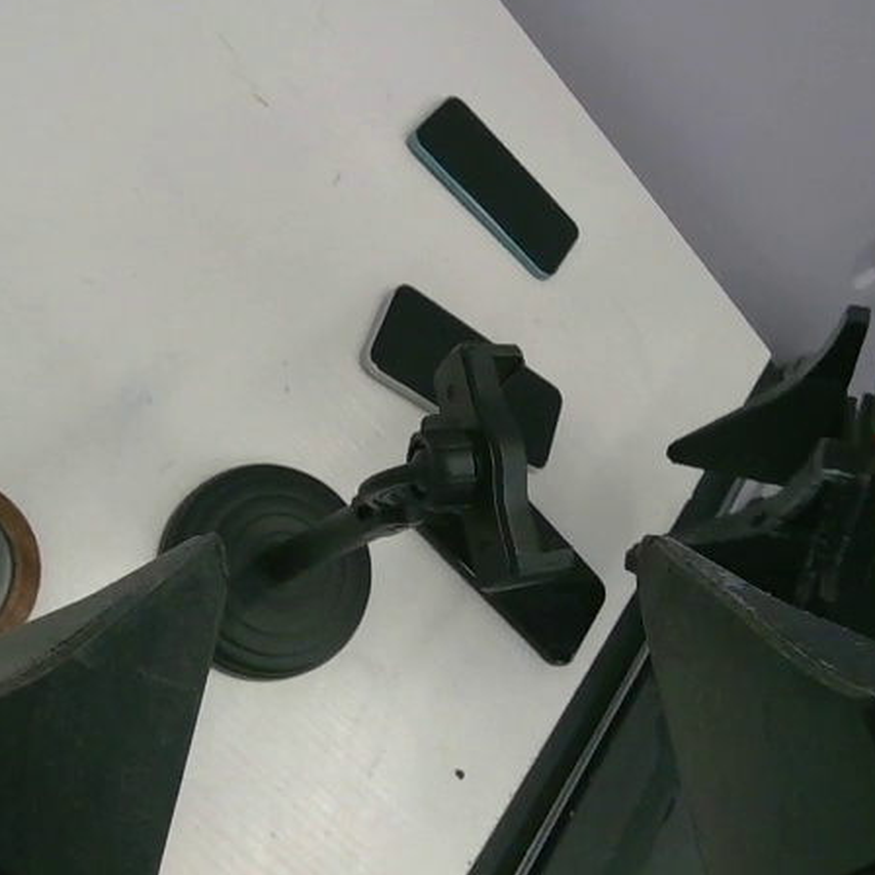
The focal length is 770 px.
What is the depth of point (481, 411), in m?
0.233
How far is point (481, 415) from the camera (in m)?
0.232
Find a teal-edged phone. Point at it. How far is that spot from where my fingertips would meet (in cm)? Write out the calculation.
Where the fingertips would meet: at (429, 553), depth ≈ 14.9 cm
Teal-edged phone: at (495, 184), depth ≈ 57.0 cm
Ahead = object depth - fingertip depth = 57.0 - 14.9 = 42.1 cm
Right of the fingertips ≈ 4.4 cm
Down from the fingertips ≈ -22.6 cm
Total distance = √(ahead² + right² + down²) = √(42.1² + 4.4² + (-22.6)²) = 48.0 cm
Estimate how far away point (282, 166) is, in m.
0.482
